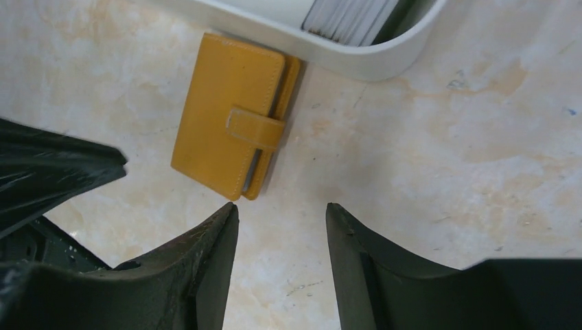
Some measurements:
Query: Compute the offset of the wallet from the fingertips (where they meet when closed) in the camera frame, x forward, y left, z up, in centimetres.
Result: 4.9, 2.7, 8.2
